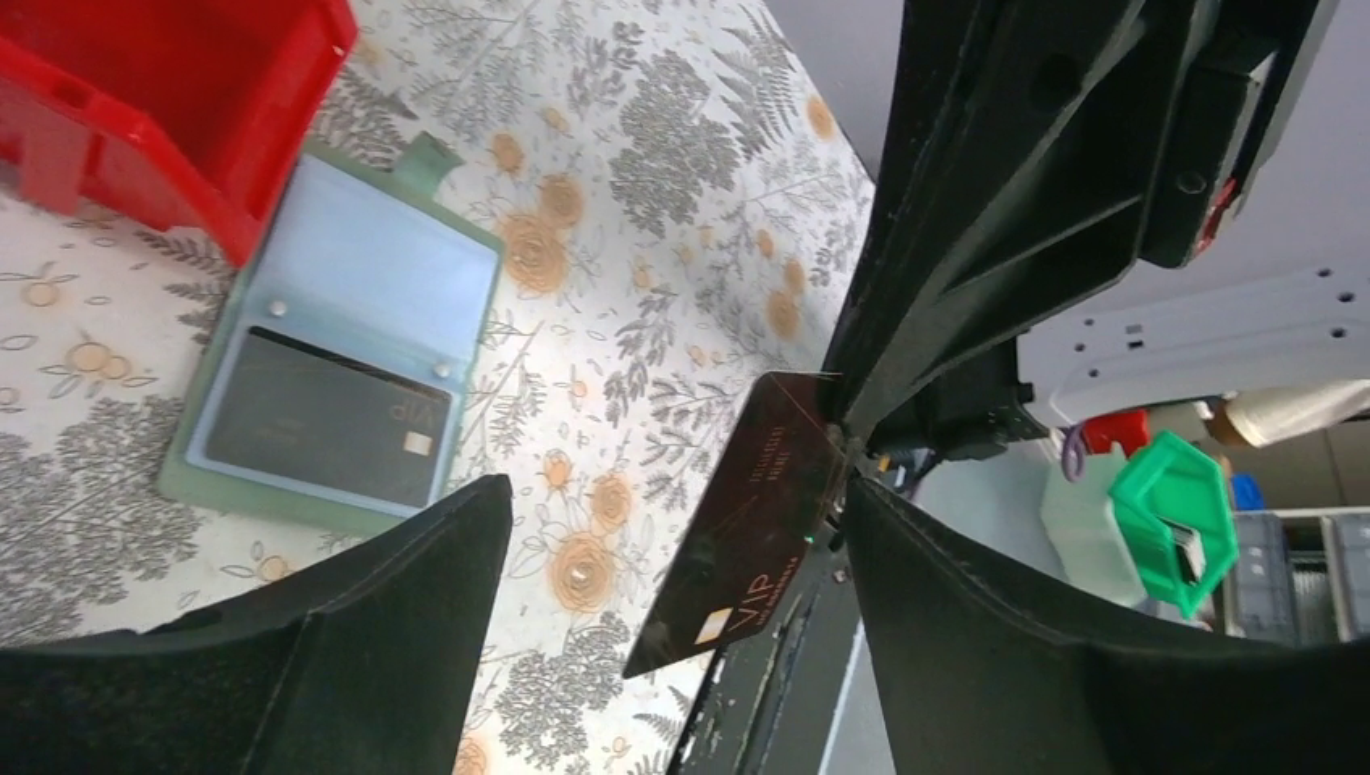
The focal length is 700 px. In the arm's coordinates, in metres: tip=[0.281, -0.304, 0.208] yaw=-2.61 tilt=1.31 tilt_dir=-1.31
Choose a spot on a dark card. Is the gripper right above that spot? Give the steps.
Dark card: pixel (768, 493)
Where the gripper would land: (678, 482)
Error right in the image ≈ 0.022 m
Error up in the image ≈ 0.000 m
Image right, in the arm's axes = (cos(yaw), sin(yaw)) = (cos(-2.61), sin(-2.61)) = (-0.862, -0.507)
Image up, in the arm's axes = (-sin(yaw), cos(yaw)) = (0.507, -0.862)
Move = error right × image right + error up × image up = 0.022 × (-0.862, -0.507) + 0.000 × (0.507, -0.862) = (-0.019, -0.011) m
New position = tip + move = (0.281, -0.304) + (-0.019, -0.011) = (0.262, -0.315) m
Distance to move = √((-0.019)² + (-0.011)²) = 0.022 m
Lined up (within 0.02 m)? 0.022 ≥ 0.02, so no
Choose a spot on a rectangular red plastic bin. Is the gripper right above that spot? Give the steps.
Rectangular red plastic bin: pixel (159, 89)
Where the gripper would land: (678, 482)
Error right in the image ≈ -0.098 m
Error up in the image ≈ 0.165 m
Image right, in the arm's axes = (cos(yaw), sin(yaw)) = (cos(-2.61), sin(-2.61)) = (-0.862, -0.507)
Image up, in the arm's axes = (-sin(yaw), cos(yaw)) = (0.507, -0.862)
Move = error right × image right + error up × image up = -0.098 × (-0.862, -0.507) + 0.165 × (0.507, -0.862) = (0.168, -0.093) m
New position = tip + move = (0.281, -0.304) + (0.168, -0.093) = (0.449, -0.397) m
Distance to move = √(0.168² + (-0.093)²) = 0.192 m
Lined up (within 0.02 m)? 0.192 ≥ 0.02, so no
